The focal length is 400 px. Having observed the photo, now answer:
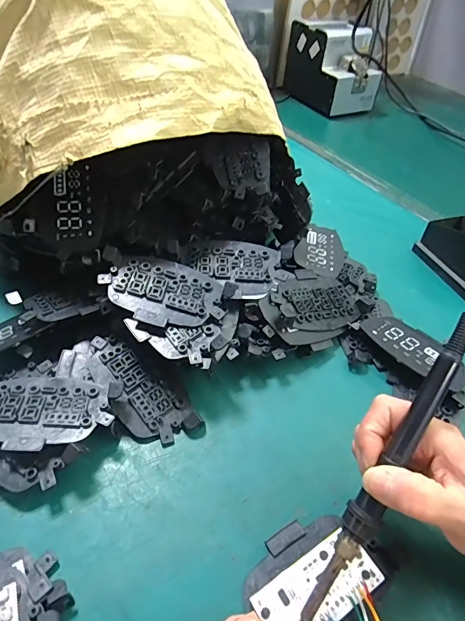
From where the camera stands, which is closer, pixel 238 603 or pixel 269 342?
pixel 238 603

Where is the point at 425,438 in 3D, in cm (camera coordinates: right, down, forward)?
(11.3, 7.5, 23.7)

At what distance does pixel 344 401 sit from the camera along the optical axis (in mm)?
363

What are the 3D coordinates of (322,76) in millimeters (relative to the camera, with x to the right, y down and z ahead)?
(190, -495, 856)

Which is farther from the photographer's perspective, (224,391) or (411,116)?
(411,116)

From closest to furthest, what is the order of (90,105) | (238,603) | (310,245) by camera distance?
(238,603) < (90,105) < (310,245)

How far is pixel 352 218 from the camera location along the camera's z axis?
0.580 m

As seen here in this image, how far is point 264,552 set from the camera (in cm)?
27.6

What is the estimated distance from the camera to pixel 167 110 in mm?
352

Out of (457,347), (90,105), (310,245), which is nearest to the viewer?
(457,347)

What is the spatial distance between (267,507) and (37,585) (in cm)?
15.5

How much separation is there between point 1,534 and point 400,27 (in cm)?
132.1

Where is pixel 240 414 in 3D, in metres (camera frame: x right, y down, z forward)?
(0.007, 0.090, 0.351)

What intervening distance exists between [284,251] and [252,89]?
17.4 cm

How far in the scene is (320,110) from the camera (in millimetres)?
891

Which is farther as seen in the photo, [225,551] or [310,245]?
[310,245]

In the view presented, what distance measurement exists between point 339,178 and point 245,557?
581 millimetres

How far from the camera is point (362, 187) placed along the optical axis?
2.171 feet

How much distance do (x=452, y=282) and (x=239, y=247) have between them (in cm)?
27.0

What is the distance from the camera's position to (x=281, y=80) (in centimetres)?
99.0

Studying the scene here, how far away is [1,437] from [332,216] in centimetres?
47.6

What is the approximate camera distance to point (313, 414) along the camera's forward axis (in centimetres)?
35.2

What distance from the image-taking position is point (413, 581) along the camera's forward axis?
0.875 ft
